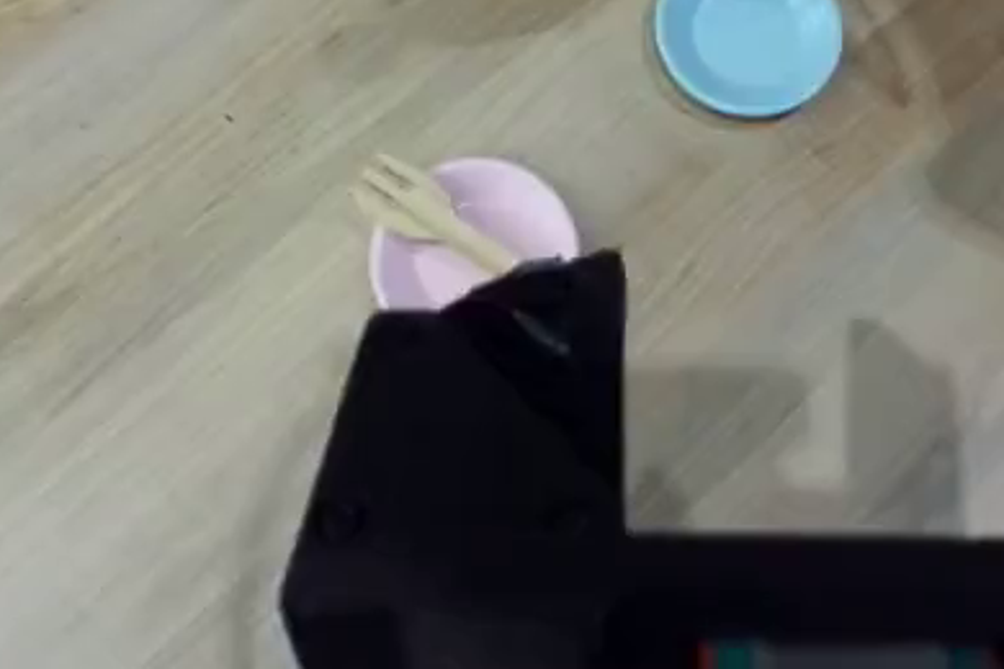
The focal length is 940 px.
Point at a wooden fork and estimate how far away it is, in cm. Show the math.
Pixel: (426, 207)
Edge pixels: (356, 179), (494, 240)
Apparent size = √((494 - 356)² + (240 - 179)²) = 151 px
Real size ≈ 6.0 cm
Distance = focal length × real size / apparent size = 940 × 6.0 / 151 = 37.4 cm
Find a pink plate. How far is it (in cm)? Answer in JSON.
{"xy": [529, 212], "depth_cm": 36.7}
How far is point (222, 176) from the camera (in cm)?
37.0
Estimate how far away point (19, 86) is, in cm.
37.3
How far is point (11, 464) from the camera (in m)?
0.337
